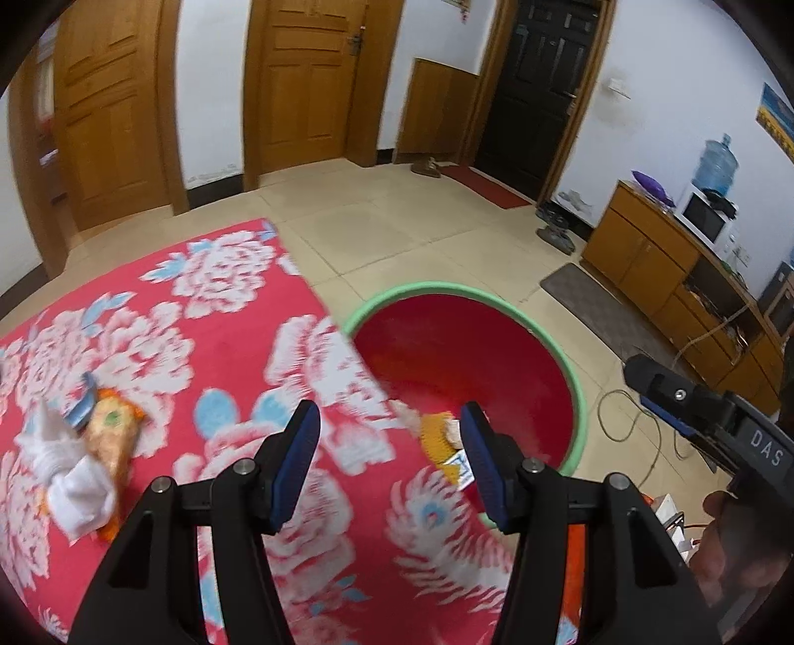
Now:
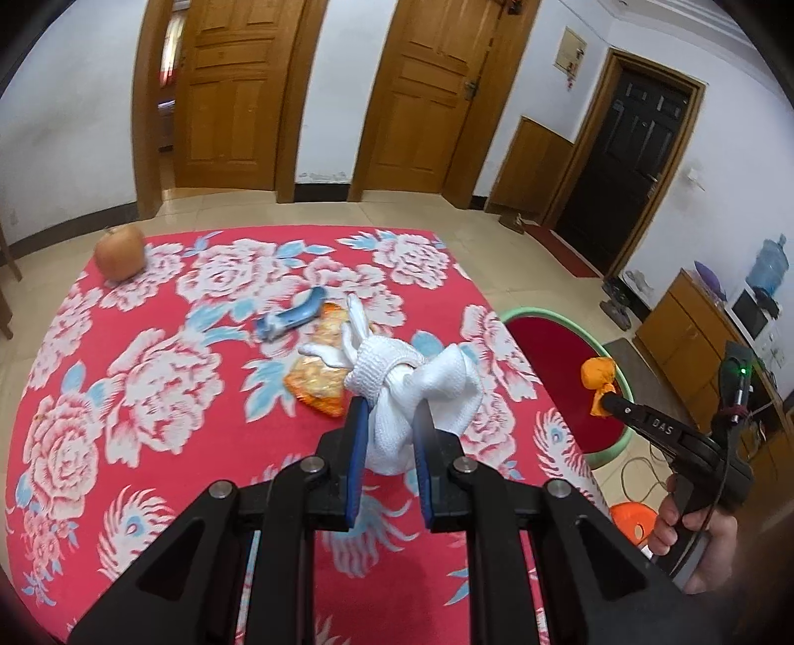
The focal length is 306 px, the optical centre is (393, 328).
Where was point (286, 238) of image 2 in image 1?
[94, 296]
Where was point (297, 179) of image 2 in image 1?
[187, 185]
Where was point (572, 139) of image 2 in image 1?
[476, 71]
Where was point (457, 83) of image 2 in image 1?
[339, 40]
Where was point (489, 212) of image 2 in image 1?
[399, 162]
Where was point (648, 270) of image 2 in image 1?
[582, 188]
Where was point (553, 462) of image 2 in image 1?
[426, 562]
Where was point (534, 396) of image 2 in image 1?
[388, 455]
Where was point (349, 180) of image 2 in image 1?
[240, 170]
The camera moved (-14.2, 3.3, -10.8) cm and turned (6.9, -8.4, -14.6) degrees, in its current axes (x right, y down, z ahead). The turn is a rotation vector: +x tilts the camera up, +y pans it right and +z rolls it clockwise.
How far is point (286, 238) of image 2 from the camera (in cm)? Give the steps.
Match in image 1: (94, 296)
Lens distortion: too large to triangulate
Estimated depth ≈ 37.8 cm
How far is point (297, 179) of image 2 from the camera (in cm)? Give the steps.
Match in image 1: (187, 185)
Lens distortion: too large to triangulate
Estimated depth ≈ 158.1 cm
